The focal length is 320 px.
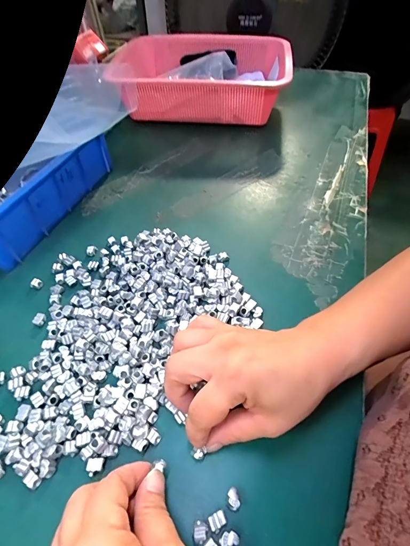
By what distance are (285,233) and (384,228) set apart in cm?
127.3

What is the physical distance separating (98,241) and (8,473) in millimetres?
235

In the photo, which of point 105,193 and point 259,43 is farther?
point 259,43

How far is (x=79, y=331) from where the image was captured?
28.9 cm

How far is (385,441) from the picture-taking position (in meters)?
0.197

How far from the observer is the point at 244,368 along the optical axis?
7.89 inches

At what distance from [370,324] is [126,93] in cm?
49.5

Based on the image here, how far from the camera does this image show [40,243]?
380mm

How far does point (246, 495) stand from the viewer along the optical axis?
0.728ft

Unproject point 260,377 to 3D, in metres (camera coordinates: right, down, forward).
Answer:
(0.035, 0.066, 0.200)

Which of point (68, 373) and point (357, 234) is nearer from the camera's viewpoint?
point (68, 373)

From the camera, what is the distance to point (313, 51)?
0.735 m

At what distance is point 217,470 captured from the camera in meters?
0.232

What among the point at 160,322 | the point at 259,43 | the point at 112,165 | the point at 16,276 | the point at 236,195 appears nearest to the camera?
the point at 160,322

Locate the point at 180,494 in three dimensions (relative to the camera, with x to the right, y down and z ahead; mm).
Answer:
(-17, 156, 223)

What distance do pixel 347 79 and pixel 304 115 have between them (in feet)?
0.500

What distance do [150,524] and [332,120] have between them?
0.601 metres

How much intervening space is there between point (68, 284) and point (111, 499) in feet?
0.718

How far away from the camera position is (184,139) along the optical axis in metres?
0.518

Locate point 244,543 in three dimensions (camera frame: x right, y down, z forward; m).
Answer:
(0.026, 0.177, 0.205)

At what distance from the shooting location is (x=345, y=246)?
368mm

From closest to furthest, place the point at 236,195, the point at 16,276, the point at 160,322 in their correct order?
the point at 160,322
the point at 16,276
the point at 236,195

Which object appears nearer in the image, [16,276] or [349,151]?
[16,276]
